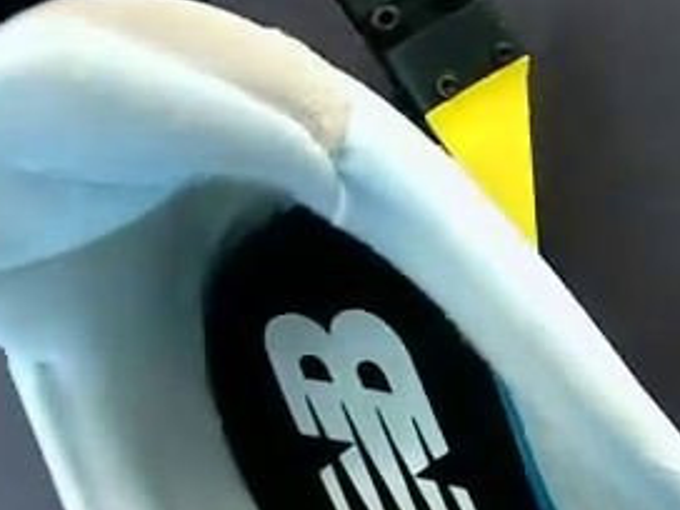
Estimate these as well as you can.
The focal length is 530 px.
So how far away from us is the spot at pixel [638, 63] in this picture? In cm, please. Roughly is fine. 13
What's the camera depth reading for the spot at pixel [666, 398]? In cm, please. Roughly is fine. 11
What depth does the camera see the spot at pixel [643, 196] at? In cm, please. Roughly is fine. 12
I'm trying to tell which is farther from the camera, the spot at pixel [398, 38] or the spot at pixel [648, 276]. spot at pixel [648, 276]
how far away is the spot at pixel [551, 213] from the camera in this shot
In cm, please. Roughly is fine. 13
How far away does the spot at pixel [366, 58] sit from the point where this was shot? In cm, please. Roughly is fine. 16
I'd like to know the distance between the spot at pixel [551, 213] and the spot at pixel [638, 63]. In cm, please. Roughly is fine. 6
Determine the distance from the spot at pixel [366, 58] to the spot at pixel [666, 398]. In cm, please. Roughly is fine. 13
